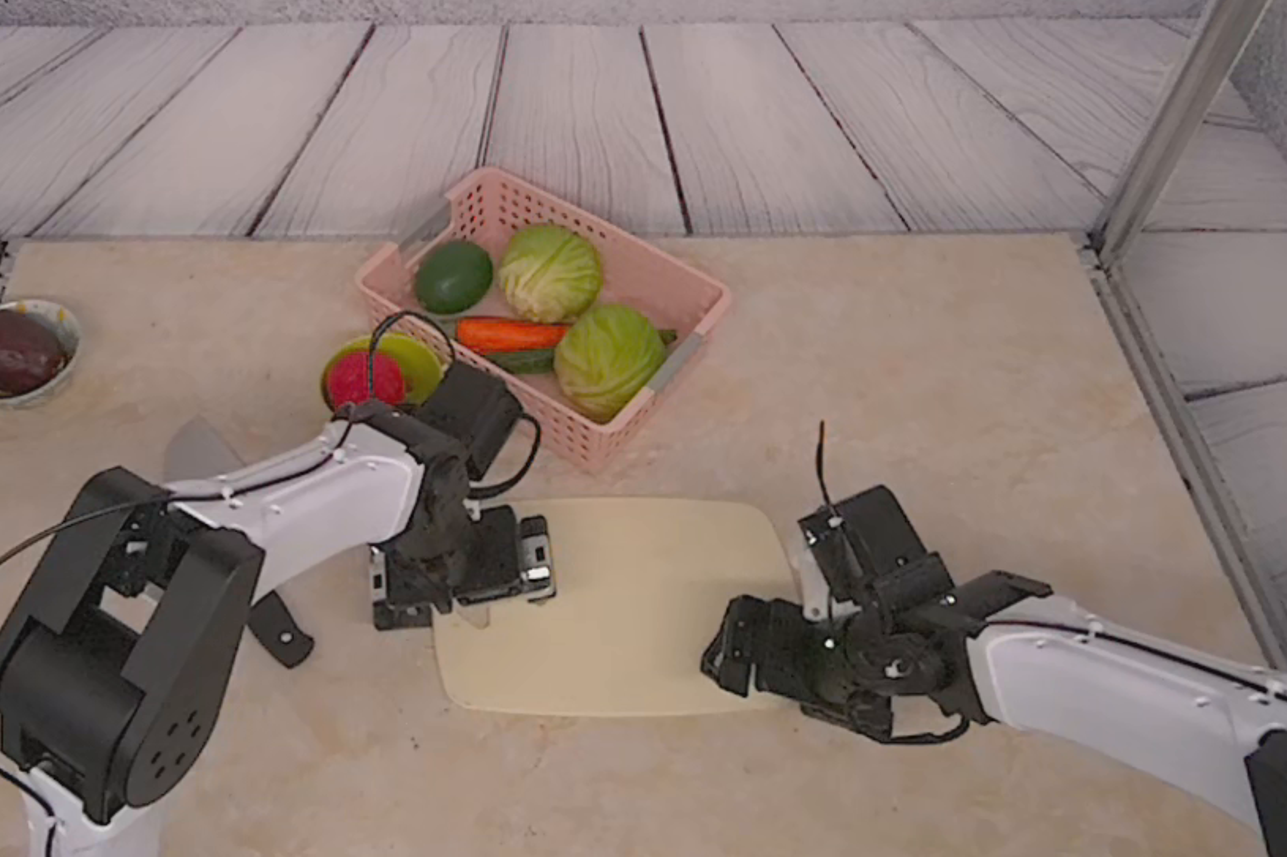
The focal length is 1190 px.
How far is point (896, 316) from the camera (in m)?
1.176
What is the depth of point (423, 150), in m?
1.185
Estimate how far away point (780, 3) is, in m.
1.061
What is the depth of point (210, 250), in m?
1.243
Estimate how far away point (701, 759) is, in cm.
88.5
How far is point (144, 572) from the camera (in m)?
0.570
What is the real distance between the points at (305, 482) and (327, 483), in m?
0.016
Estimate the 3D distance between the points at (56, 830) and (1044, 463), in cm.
86.8
